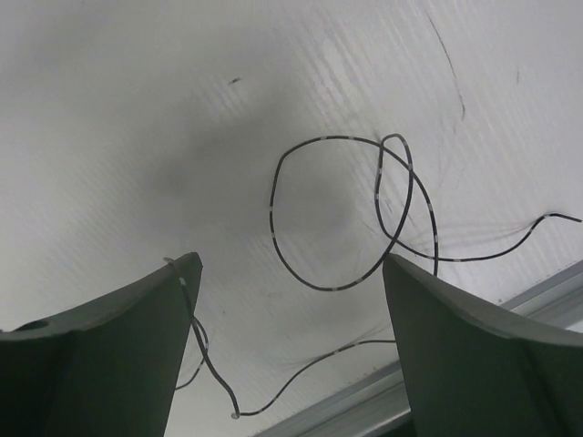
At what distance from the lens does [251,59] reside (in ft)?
0.530

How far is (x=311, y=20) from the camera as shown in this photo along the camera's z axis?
6.20 inches

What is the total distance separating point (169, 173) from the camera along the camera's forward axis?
177mm

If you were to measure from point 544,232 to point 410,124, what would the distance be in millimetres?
101

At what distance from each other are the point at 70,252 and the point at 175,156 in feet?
0.266

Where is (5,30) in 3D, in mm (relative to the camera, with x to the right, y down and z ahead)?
(-127, -83, 153)

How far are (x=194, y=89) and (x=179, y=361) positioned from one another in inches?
4.66

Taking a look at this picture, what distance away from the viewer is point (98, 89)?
6.40 inches

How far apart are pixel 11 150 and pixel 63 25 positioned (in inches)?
2.58

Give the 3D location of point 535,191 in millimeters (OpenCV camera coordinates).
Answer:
(131, -16, 193)

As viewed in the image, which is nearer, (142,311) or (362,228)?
(142,311)

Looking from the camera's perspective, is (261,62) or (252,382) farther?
(252,382)

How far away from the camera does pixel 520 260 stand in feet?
0.661

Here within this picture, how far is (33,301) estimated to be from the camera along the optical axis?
199mm

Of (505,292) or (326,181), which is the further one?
(505,292)

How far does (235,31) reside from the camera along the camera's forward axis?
158 mm

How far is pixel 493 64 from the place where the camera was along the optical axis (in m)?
0.168
